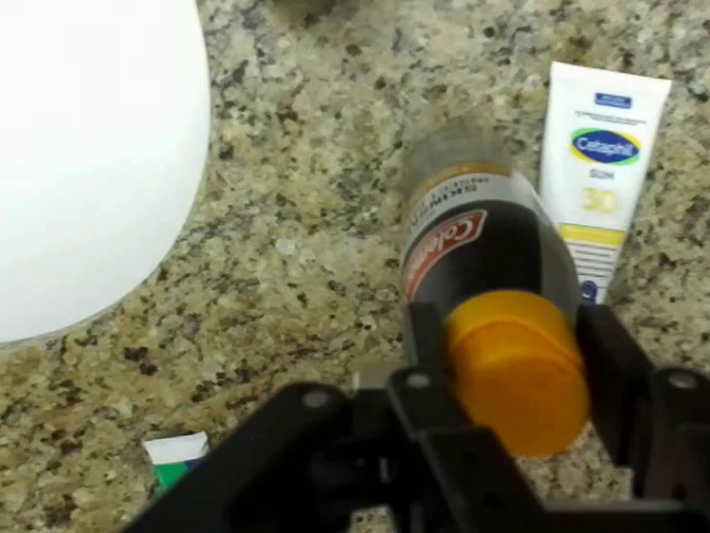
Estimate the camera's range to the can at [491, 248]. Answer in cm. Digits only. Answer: 17.8
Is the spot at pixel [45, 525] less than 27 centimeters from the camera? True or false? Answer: false
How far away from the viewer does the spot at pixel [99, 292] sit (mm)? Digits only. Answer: 380
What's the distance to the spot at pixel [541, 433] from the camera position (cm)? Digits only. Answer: 14.7
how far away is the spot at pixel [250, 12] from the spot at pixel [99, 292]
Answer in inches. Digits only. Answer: 6.6
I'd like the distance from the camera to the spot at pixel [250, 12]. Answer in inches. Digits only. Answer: 13.0
